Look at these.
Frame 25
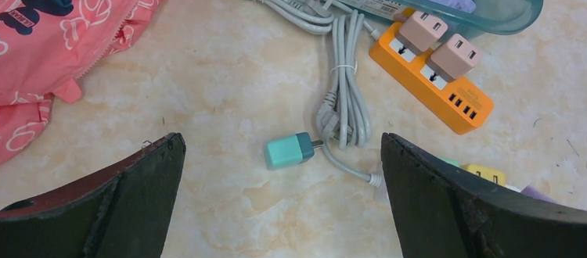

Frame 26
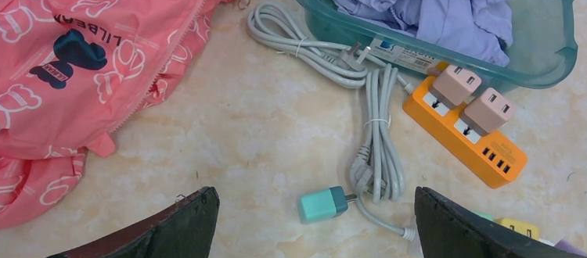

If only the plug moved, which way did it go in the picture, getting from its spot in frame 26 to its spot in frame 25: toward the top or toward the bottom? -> toward the top
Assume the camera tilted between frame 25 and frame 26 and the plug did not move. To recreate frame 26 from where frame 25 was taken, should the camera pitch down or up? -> up
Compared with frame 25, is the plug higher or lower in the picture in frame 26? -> lower
